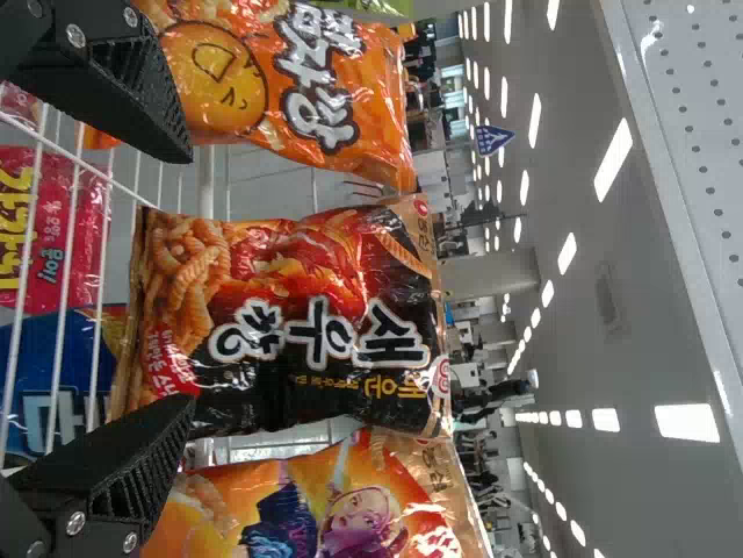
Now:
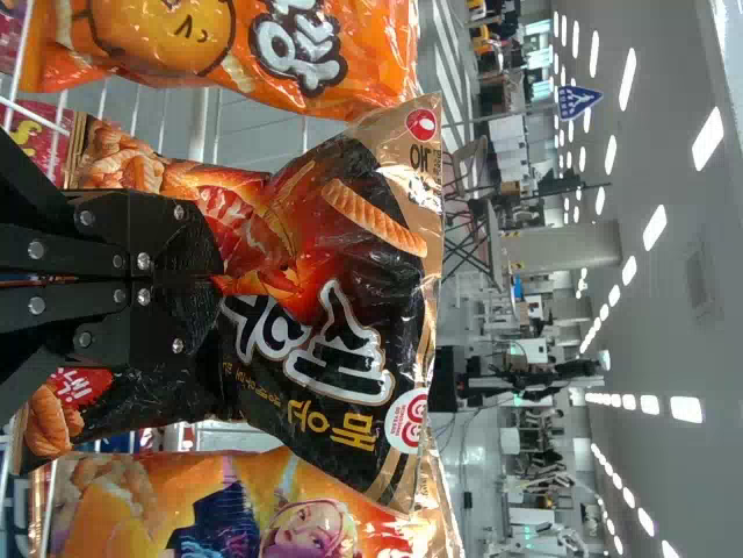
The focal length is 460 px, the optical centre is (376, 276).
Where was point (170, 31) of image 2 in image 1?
[217, 100]
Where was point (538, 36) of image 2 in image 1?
[452, 79]
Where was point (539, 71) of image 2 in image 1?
[455, 110]
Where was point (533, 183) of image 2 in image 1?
[456, 214]
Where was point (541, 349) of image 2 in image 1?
[473, 373]
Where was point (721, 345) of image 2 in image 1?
[630, 358]
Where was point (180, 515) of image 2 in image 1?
[247, 515]
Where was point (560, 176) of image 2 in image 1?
[480, 207]
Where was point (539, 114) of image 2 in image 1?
[458, 150]
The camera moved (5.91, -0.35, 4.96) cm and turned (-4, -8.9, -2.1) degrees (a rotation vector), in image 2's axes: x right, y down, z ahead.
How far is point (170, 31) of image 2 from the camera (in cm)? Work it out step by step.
Same point in image 1: (217, 100)
Lens distortion: small
Corrected for the turn = (217, 100) rotated by (4, 8.9, 2.1) degrees = (297, 66)
Parallax in x = 297 - 170 = 127 px
Pixels from centre = 297 - 376 = -79 px
Depth = (focal length * move right - pixels from centre * move ahead) / parallax = (460 * 5.91 - (-79) * 4.96) / 127 = (2718.6 - (-391.84)) / 127 = 3110.44 / 127 = 24.5 cm
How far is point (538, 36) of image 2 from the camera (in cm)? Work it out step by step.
Same point in image 1: (452, 79)
Lens distortion: small
Corrected for the turn = (452, 79) rotated by (4, 8.9, 2.1) degrees = (540, 35)
Parallax in x = 540 - 538 = 2 px, too small to triangulate
Depth by eye ≈ 612.3 cm
